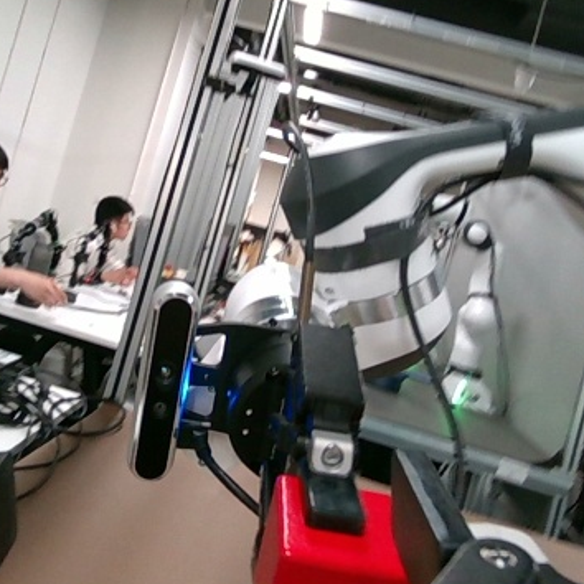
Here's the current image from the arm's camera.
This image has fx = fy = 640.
**Question:** Report fingertip-to-red block at [314, 568] range. (Unit: metres)
**Answer:** 0.085 m.

